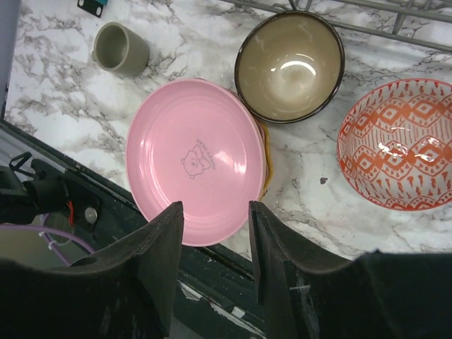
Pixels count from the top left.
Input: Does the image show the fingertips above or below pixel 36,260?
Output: The fingertips appear above pixel 36,260 in the image.
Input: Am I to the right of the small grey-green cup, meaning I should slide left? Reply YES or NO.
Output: YES
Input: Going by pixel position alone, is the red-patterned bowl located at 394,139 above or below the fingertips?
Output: In the camera image, the red-patterned bowl located at 394,139 is above the fingertips.
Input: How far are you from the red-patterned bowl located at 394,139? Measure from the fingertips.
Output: About 23.6 cm.
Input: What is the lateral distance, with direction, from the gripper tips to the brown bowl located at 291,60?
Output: Something like 8.1 cm to the right.
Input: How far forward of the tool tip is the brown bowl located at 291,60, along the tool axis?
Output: Around 22.6 cm to go.
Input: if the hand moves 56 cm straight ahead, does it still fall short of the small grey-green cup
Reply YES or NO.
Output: NO
